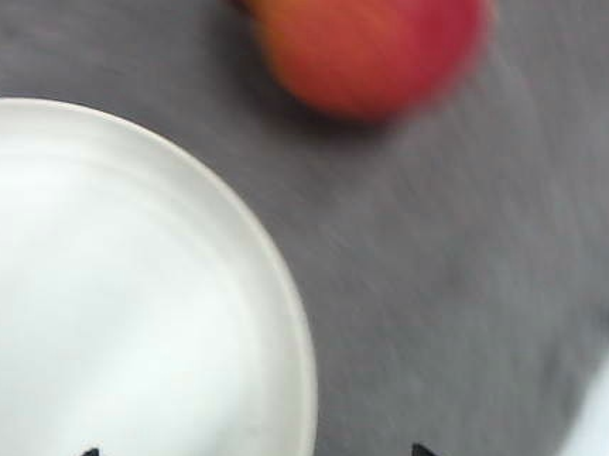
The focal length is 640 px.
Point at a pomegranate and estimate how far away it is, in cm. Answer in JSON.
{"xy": [369, 40], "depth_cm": 20.2}
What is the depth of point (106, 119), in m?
0.23
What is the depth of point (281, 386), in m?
0.22
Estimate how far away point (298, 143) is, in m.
0.26
